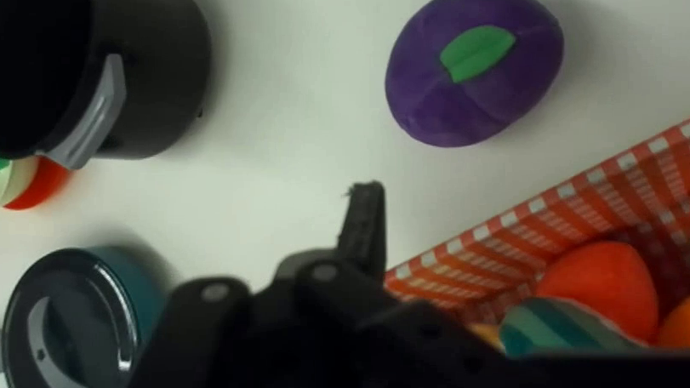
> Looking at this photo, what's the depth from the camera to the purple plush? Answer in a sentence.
The depth of the purple plush is 252 millimeters.
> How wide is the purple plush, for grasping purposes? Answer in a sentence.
The purple plush measures 79 millimeters across.
